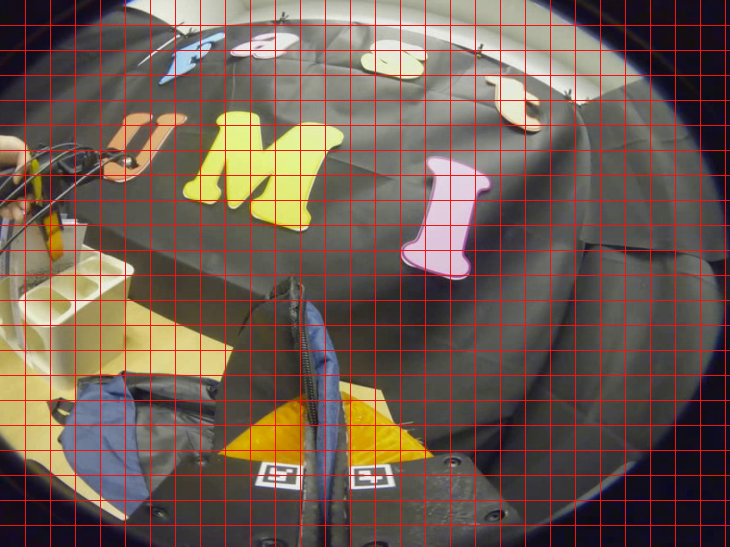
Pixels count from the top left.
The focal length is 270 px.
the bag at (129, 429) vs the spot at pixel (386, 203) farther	The spot at pixel (386, 203).
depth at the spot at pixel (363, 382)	65.6 centimetres.
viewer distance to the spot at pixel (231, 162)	60.1 centimetres.
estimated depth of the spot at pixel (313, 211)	62.0 centimetres.
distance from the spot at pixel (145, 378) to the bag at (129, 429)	9.9 centimetres.
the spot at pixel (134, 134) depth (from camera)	51.9 centimetres.
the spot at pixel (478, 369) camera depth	64.9 centimetres.
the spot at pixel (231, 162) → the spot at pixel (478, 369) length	89.8 centimetres.
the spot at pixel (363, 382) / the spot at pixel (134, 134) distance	111.2 centimetres.
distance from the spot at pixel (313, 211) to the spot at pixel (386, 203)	17.3 centimetres.
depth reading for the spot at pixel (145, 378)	26.8 centimetres.
